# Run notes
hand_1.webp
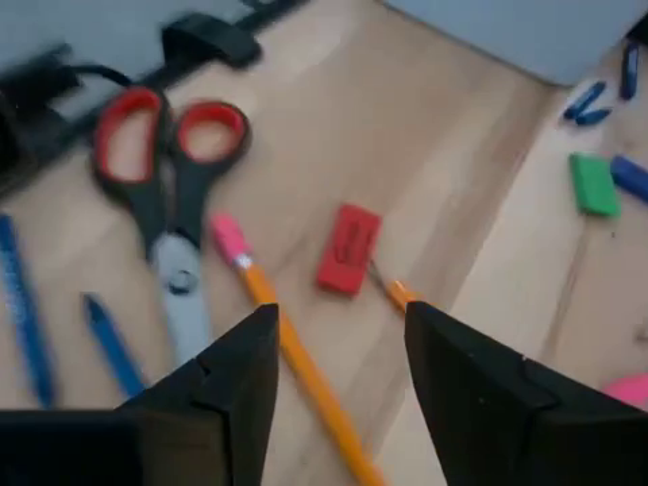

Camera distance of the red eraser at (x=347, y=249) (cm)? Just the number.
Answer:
19.5
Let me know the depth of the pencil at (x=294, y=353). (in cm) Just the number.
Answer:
16.5
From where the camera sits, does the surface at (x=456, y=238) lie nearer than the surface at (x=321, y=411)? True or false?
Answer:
false
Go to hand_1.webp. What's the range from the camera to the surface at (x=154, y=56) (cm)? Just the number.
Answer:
25.6
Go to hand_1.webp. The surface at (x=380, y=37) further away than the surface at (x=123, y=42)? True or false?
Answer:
true
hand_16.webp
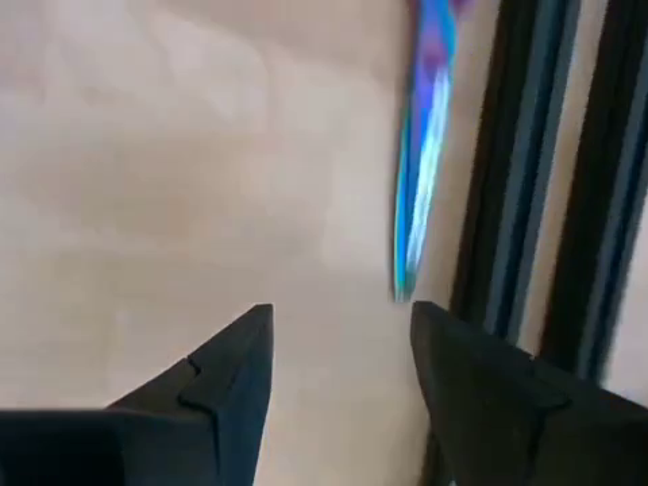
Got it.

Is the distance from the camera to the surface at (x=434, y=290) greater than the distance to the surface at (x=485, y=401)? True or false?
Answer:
true
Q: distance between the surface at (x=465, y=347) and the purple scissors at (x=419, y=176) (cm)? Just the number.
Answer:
11.0
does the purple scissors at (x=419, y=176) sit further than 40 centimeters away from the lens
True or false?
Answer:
false
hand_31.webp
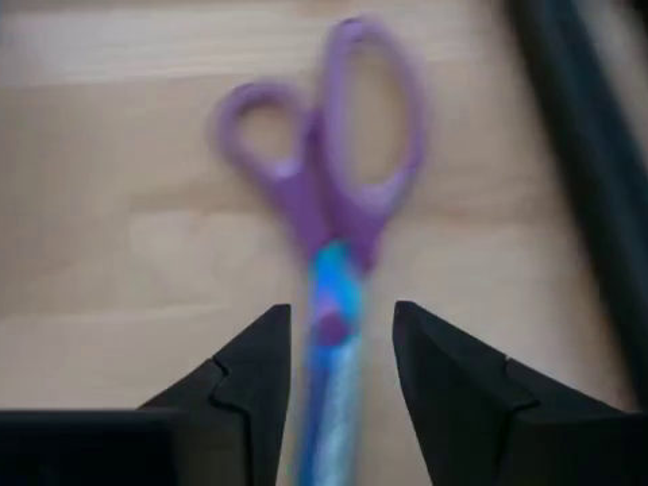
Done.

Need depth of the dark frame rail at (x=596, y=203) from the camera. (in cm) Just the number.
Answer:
15.4
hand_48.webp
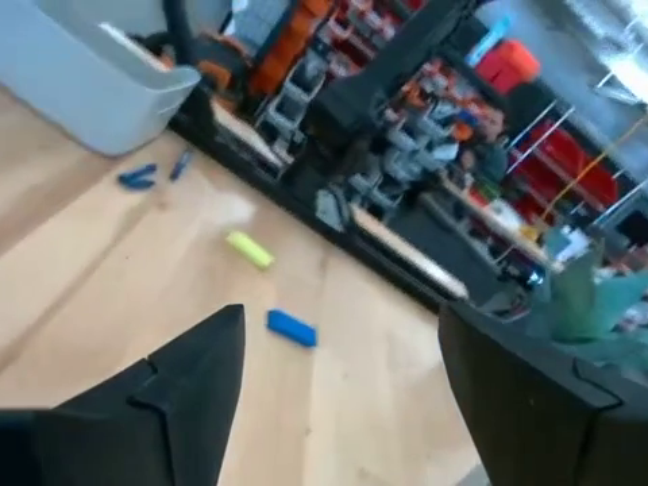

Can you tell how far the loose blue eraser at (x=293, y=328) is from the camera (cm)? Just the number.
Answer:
38.2
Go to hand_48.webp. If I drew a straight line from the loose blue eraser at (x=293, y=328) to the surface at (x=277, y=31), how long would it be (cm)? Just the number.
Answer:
203.7
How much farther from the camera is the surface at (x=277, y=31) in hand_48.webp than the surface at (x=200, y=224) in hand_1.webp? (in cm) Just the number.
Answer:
190.3
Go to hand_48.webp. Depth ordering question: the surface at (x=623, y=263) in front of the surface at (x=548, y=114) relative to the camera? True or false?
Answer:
true
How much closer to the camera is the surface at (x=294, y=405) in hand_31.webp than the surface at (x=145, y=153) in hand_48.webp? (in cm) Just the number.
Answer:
31.1
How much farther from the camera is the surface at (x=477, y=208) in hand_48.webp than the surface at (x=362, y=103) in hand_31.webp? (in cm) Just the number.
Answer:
207.8
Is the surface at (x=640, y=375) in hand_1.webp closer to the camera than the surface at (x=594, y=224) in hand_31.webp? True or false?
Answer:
false
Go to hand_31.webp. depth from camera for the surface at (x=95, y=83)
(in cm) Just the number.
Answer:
17.0
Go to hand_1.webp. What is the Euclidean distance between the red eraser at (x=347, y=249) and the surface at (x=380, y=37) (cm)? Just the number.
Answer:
18.9
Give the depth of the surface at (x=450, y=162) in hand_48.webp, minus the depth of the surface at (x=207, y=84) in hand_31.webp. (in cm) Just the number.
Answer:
213.1
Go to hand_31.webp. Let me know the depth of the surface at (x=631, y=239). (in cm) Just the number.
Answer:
14.5
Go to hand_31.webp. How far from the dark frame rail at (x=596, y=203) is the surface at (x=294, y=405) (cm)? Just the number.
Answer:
12.2
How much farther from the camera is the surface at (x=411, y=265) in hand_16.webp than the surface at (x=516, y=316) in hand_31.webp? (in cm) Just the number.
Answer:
4.0
